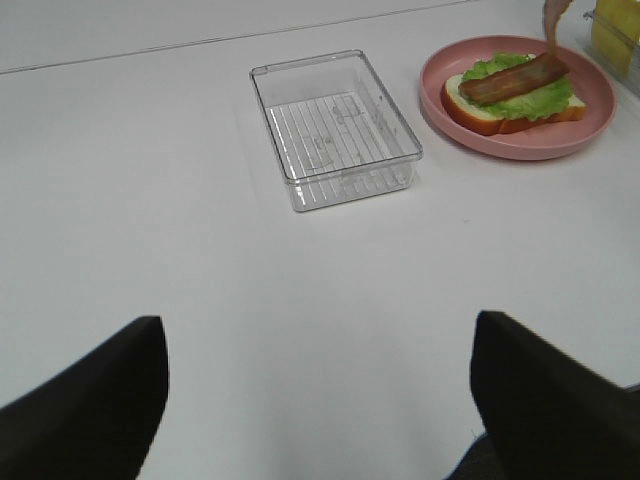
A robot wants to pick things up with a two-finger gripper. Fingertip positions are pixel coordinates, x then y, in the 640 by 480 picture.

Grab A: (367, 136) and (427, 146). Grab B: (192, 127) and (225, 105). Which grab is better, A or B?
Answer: A

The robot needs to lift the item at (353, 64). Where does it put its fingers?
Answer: [[355, 117], [413, 119]]

